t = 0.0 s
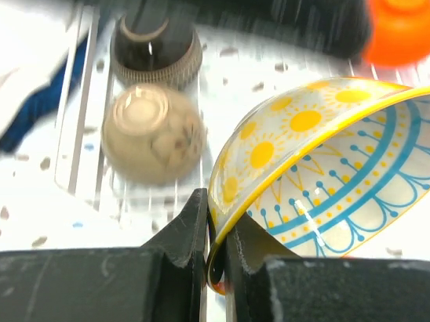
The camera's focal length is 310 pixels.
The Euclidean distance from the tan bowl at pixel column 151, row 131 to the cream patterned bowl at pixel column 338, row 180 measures 17.3 centimetres.
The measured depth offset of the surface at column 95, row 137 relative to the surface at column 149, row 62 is 7.0 centimetres.
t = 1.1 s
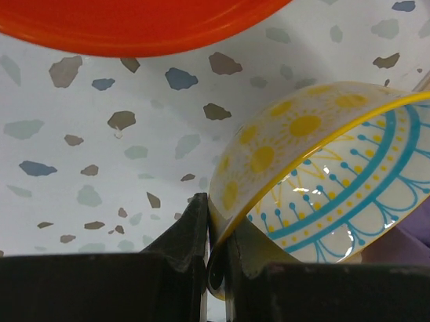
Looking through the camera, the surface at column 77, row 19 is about 6.8 centimetres away.
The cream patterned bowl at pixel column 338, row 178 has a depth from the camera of 16.5 centimetres.
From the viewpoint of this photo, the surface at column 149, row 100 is 17.8 centimetres away.
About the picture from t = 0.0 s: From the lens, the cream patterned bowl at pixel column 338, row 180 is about 16.6 centimetres away.
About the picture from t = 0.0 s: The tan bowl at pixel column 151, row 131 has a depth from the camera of 28.0 centimetres.
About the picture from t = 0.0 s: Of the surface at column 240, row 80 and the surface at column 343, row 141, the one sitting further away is the surface at column 240, row 80.
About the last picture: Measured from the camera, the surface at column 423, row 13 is 18.7 centimetres away.
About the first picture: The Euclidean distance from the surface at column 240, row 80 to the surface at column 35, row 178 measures 29.2 centimetres.
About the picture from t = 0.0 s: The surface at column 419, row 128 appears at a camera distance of 12.3 centimetres.
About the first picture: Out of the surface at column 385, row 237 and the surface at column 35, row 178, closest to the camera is the surface at column 385, row 237.
